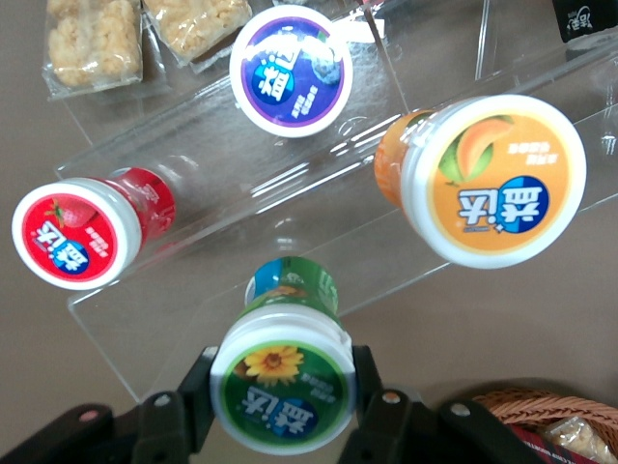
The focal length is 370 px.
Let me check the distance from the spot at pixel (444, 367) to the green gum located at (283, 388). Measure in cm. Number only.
32.0
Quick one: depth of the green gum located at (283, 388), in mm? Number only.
130
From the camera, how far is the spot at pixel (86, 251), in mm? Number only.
182
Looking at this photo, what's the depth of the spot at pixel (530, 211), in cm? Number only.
11.6
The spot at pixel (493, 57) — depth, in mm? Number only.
318
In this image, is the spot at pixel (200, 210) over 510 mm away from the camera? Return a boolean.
False
